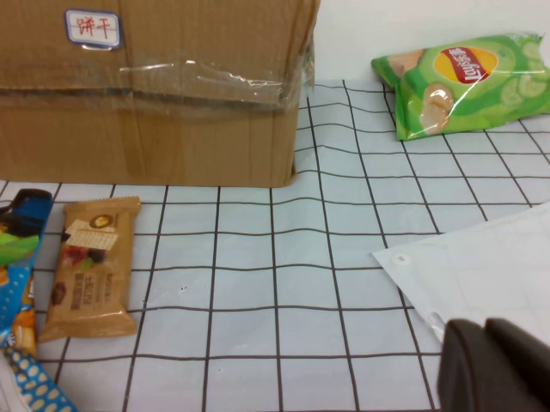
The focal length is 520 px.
> Find the brown snack bar and give the pixel. (Use "absent" if it's out of view.)
column 90, row 267
